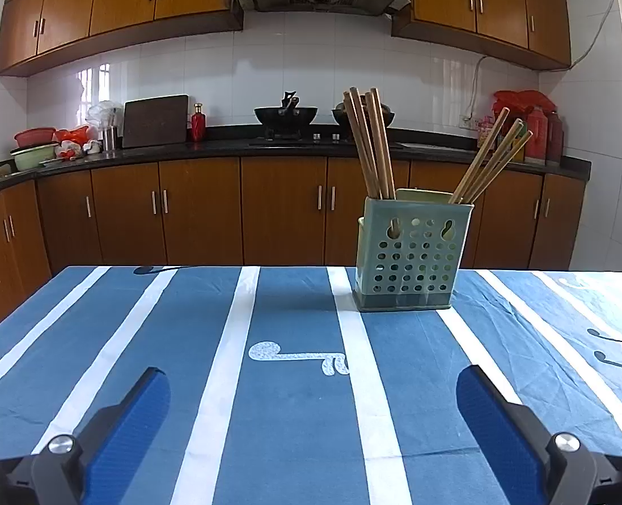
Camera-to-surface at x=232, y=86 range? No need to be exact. about 1.9 m
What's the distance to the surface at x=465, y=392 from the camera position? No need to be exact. about 0.1 m
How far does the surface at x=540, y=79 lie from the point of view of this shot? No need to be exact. about 1.9 m
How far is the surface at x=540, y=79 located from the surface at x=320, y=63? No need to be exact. about 1.6 m
